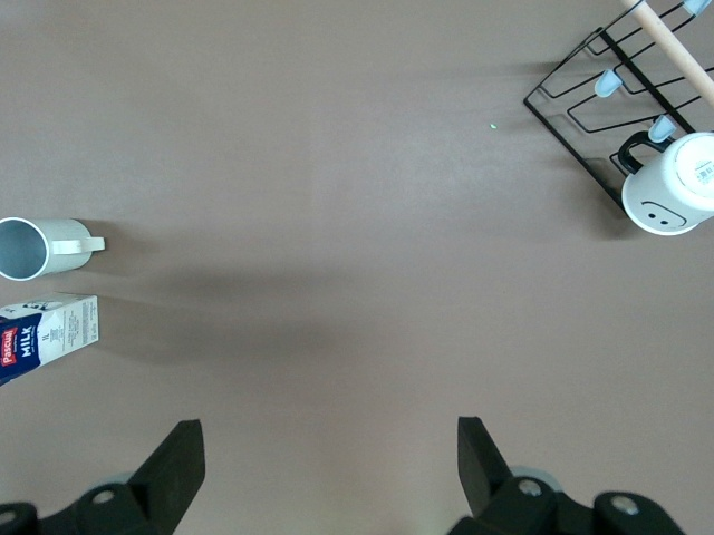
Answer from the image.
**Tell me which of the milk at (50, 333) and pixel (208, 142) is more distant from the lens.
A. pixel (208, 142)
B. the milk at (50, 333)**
A

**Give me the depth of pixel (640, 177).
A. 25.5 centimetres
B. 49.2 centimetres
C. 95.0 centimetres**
B

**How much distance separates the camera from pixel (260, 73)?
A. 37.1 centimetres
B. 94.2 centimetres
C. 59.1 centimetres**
C

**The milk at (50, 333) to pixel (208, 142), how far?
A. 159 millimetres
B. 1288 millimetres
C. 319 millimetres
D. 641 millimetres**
C

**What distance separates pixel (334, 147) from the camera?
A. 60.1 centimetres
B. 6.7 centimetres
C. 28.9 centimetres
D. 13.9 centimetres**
A

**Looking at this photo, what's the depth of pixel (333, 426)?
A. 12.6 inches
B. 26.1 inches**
B

